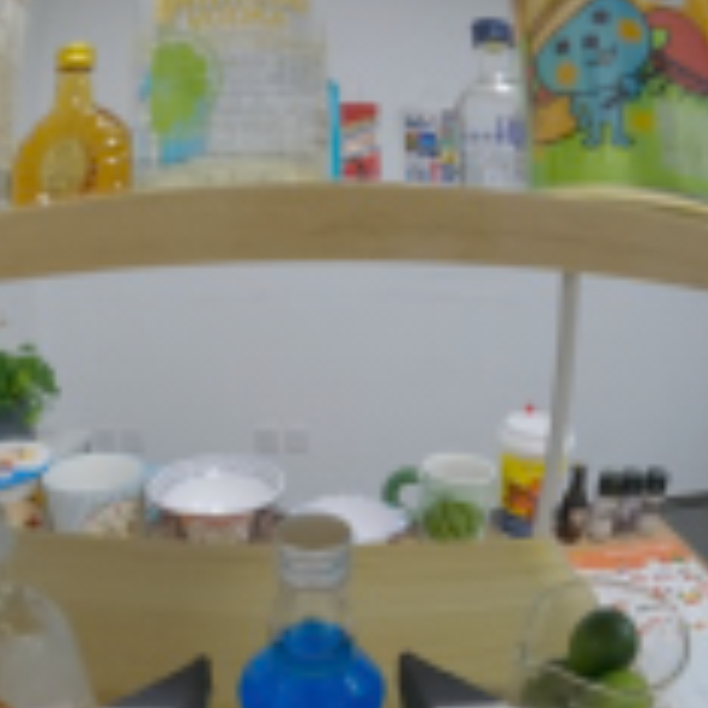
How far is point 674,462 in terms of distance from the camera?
2.17 m

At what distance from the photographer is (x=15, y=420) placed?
46.54 inches

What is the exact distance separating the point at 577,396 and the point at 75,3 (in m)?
2.68

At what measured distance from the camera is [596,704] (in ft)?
0.38

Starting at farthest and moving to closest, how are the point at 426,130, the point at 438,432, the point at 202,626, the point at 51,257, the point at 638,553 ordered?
the point at 438,432 > the point at 426,130 > the point at 638,553 > the point at 202,626 > the point at 51,257

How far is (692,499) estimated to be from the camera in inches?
86.98

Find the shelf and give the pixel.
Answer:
[251, 239]

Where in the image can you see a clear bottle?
[15, 632]

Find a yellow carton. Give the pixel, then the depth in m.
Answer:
[620, 33], 0.076 m

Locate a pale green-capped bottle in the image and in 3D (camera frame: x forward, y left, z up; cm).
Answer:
[232,33], at (7.7, 1.9, 5.6)

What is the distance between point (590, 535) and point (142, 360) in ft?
5.67

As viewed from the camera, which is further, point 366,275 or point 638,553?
point 366,275

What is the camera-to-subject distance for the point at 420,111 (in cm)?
182.6

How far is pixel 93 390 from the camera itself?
1.91m

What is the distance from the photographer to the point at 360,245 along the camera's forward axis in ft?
0.23

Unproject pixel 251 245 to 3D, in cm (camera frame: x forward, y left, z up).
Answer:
(6.8, 1.3, 1.5)

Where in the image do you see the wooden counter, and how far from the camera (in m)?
(160, 590), 0.235 m

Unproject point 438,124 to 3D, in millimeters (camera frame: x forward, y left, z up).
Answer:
(1839, -334, 866)

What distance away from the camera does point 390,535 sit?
1.768 ft

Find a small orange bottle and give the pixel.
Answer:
(75, 136)

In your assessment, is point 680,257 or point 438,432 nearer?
point 680,257

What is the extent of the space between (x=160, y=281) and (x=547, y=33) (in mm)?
1935

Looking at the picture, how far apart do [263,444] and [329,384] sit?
1.152ft
